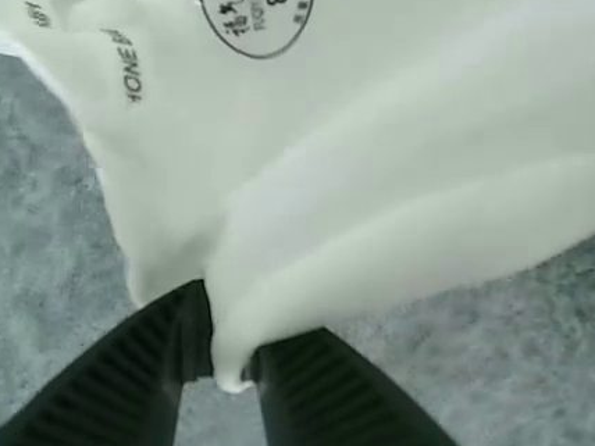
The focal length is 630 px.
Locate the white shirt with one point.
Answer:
[401, 52]

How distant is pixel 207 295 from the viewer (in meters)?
0.127

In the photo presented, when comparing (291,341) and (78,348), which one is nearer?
(291,341)

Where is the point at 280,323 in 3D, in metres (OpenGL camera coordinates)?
(-0.003, -0.019, -0.120)

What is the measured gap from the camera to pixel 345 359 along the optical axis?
108mm

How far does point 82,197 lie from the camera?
182mm

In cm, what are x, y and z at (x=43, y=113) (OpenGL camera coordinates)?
(-7.3, 3.1, -17.5)

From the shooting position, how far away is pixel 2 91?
0.174m

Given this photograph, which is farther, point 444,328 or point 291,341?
point 444,328

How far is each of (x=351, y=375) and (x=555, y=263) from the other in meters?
0.100

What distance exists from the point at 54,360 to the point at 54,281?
0.028 metres

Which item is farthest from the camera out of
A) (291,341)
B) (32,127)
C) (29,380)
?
(29,380)

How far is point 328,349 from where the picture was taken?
0.366 ft

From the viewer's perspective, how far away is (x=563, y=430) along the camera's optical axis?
197mm

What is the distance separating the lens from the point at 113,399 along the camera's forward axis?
0.317ft

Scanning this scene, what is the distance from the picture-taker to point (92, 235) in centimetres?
18.6

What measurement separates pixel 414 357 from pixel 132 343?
0.107 m
